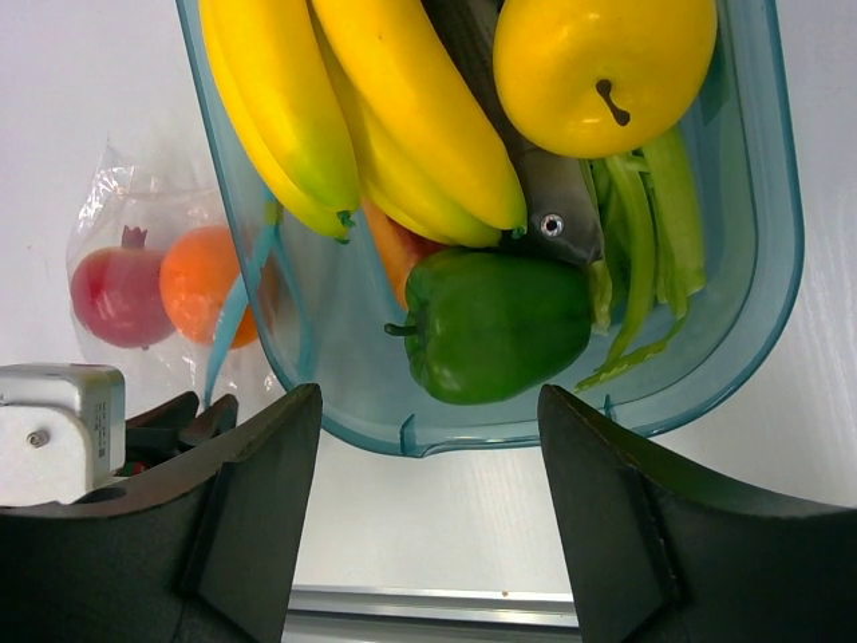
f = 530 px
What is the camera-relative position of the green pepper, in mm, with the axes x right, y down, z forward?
29, -2, 232
